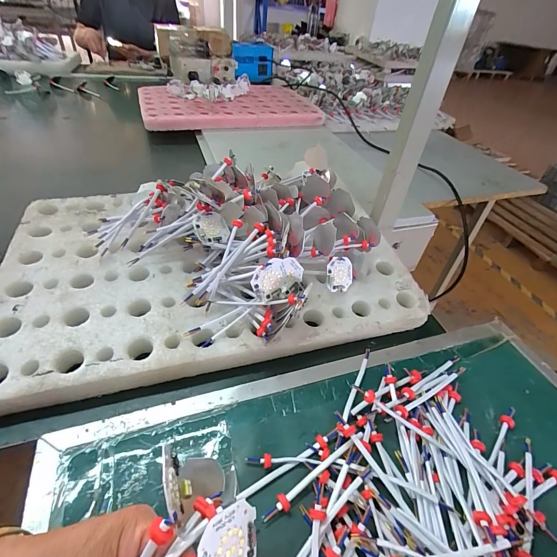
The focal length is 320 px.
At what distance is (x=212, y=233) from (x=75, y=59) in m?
1.66

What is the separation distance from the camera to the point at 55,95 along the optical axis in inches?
47.19

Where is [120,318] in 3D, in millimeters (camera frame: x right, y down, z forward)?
(-188, 48, 381)

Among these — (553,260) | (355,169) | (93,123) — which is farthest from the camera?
(553,260)

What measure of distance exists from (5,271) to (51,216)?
0.13 metres

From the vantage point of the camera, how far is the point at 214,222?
1.402ft

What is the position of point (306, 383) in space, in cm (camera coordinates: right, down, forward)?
(3.3, 12.4, 37.6)

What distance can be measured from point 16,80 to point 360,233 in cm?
150.1

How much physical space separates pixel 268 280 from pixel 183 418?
17.1 centimetres

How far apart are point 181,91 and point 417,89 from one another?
0.84 meters

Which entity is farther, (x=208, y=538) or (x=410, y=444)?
(x=410, y=444)

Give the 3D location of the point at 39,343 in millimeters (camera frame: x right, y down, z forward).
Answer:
(-259, 71, 347)

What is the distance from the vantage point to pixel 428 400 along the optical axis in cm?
35.2

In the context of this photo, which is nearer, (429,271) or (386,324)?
(386,324)

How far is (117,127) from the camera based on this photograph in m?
1.28

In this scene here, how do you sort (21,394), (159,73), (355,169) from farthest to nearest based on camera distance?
(159,73) → (355,169) → (21,394)

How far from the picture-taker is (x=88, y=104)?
121.3 centimetres

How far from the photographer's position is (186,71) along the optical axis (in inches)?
48.01

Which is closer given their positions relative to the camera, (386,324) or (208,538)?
(208,538)

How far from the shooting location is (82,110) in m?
1.23

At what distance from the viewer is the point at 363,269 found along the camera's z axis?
45.8 cm

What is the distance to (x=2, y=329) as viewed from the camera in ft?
1.18

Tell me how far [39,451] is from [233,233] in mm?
293
